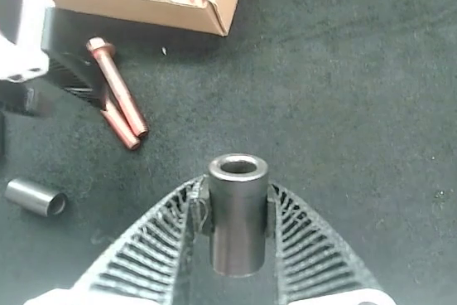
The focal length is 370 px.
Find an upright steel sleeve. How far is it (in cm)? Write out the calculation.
Pixel: (237, 215)
Endpoints: (212, 216), (266, 213)
Apparent span = √((266 - 212)² + (216 - 213)²) = 54 px
Real span ≈ 1.8 cm
Distance = focal length × real span / apparent span = 370 × 1.8 / 54 = 12.3 cm
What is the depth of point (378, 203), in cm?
21.9
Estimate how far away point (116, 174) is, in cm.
25.7
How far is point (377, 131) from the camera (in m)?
0.230
